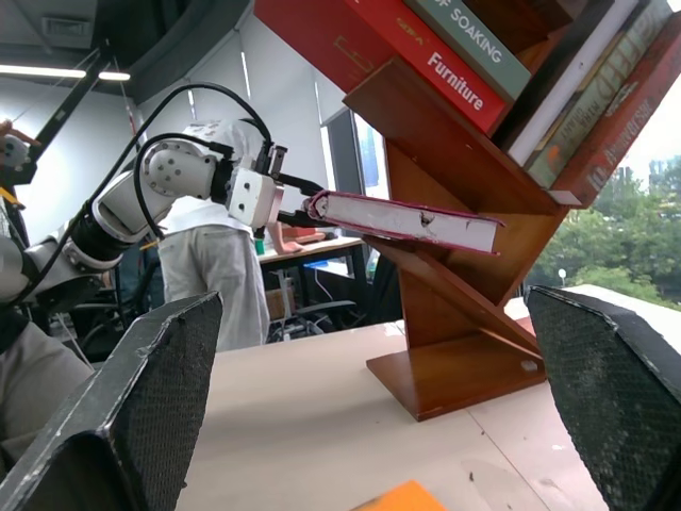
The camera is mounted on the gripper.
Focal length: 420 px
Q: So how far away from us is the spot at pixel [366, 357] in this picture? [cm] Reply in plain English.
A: The estimated depth of the spot at pixel [366, 357] from the camera is 59 centimetres.
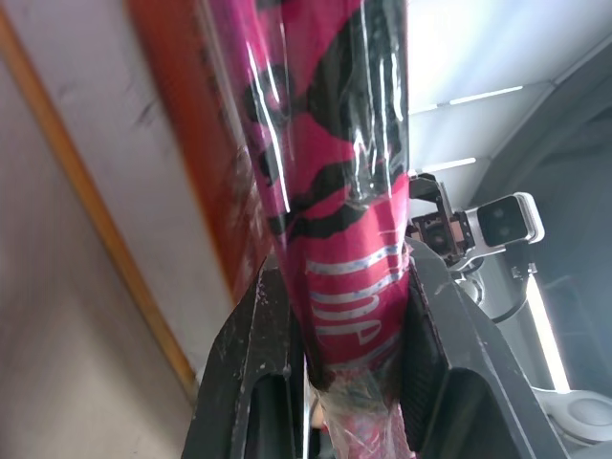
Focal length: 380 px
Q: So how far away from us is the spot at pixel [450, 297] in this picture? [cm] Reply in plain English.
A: The estimated depth of the spot at pixel [450, 297] from the camera is 7 centimetres.
